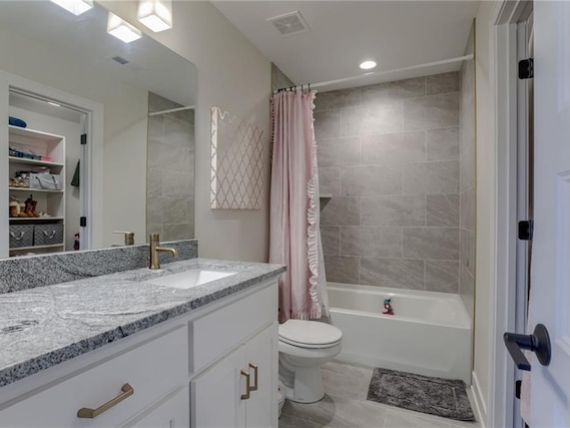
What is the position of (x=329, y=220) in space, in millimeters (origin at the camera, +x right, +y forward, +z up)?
(466, 3282, -64)

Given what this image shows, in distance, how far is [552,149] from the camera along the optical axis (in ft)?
1.97

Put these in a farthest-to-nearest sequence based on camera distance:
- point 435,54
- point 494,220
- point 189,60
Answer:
point 435,54 → point 189,60 → point 494,220

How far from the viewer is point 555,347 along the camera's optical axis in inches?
22.5

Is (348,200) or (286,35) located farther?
(348,200)

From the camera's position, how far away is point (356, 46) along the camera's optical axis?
242 cm

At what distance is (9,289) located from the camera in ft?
3.20

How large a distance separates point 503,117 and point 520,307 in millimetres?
877

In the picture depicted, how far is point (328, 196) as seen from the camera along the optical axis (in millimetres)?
3141

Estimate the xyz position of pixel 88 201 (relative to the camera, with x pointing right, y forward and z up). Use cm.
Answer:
(-79, 125, 5)

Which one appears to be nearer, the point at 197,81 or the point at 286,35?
the point at 197,81

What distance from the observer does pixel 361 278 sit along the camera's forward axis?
10.3ft

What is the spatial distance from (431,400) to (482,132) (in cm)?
168

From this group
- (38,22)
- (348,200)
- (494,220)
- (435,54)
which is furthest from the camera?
(348,200)

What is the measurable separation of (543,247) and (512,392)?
123cm

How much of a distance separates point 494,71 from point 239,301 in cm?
158

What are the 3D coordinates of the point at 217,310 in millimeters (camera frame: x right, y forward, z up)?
(-227, 1050, -326)

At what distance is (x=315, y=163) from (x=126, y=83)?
1355 millimetres

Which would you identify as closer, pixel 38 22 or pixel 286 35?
pixel 38 22

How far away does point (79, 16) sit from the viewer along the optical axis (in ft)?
3.97

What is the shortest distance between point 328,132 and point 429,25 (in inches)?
52.0

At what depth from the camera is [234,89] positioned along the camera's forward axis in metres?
2.14

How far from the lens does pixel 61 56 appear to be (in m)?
1.17
